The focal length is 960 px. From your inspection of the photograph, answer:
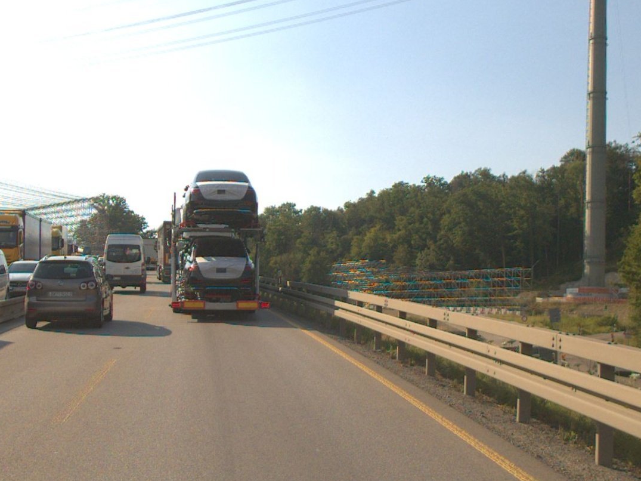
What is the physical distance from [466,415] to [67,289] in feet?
41.8

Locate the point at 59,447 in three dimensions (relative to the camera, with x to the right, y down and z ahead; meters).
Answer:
(-2.09, 1.58, 7.54)

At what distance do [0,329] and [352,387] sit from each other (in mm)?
10982

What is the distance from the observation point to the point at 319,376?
12.6 m

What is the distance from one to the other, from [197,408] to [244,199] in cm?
1420

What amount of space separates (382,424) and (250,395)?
221 centimetres

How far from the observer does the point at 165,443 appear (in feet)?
25.8

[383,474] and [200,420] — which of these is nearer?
[383,474]

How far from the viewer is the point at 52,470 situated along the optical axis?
6679 mm

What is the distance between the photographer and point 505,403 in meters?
11.4

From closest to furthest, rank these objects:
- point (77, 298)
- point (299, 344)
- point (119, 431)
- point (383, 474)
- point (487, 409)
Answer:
point (383, 474) → point (119, 431) → point (487, 409) → point (299, 344) → point (77, 298)

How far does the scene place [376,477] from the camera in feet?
22.1

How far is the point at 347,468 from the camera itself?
708 cm

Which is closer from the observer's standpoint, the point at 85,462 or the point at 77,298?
the point at 85,462

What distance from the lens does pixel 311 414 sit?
9.47 m

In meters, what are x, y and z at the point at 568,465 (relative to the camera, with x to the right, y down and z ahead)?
(1.90, 1.65, 7.60)

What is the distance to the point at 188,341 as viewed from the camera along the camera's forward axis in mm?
17844

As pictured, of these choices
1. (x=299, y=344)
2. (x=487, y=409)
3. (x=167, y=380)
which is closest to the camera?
(x=487, y=409)

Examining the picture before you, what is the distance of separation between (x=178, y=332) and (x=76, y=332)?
7.24 feet

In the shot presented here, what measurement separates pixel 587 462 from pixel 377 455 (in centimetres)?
167

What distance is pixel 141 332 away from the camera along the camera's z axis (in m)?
19.8

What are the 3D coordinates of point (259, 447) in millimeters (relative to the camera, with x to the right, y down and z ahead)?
(-495, 1596, 7756)

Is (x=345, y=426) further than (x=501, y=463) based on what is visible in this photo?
Yes
